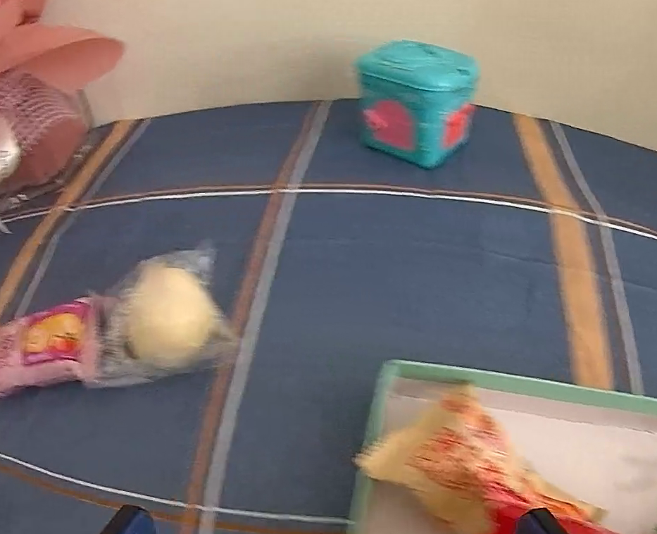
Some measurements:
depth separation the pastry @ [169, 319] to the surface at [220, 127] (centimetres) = 20
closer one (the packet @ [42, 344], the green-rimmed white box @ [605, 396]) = green-rimmed white box
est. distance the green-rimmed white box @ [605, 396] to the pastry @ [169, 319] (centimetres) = 22
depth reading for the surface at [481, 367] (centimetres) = 22
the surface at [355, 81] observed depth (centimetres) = 42
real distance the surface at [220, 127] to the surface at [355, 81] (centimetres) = 14
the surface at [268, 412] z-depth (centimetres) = 21
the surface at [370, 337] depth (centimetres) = 24
